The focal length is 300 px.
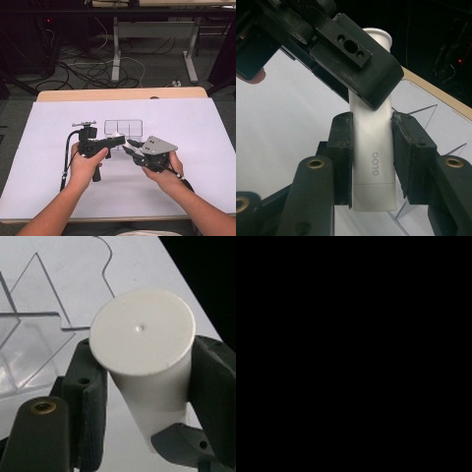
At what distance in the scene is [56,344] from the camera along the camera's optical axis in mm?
168

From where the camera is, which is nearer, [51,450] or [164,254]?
[51,450]

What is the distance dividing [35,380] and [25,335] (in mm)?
76

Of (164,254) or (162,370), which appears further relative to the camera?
(164,254)

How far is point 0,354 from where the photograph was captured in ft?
0.492

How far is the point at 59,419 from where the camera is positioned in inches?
2.70

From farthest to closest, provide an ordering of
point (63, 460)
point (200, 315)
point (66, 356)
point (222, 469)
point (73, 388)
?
point (200, 315) → point (66, 356) → point (222, 469) → point (73, 388) → point (63, 460)

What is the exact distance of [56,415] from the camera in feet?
0.229

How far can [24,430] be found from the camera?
64mm

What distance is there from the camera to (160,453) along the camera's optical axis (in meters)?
0.127

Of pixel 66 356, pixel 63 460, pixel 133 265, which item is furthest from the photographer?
pixel 133 265

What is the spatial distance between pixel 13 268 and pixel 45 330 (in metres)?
0.065

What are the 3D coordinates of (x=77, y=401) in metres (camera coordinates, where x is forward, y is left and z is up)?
(0.081, 0.011, -0.013)

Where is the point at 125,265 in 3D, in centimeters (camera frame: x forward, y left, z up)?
(42.1, -1.0, 12.2)

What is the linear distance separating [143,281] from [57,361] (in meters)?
0.274

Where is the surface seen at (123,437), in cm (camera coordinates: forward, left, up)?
(26.3, -0.5, -7.3)

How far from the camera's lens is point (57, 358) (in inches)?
7.48

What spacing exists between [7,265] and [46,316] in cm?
6.8

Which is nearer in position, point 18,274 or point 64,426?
point 64,426

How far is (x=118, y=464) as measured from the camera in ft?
0.802

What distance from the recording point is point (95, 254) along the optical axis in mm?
205

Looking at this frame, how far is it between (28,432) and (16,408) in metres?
0.162
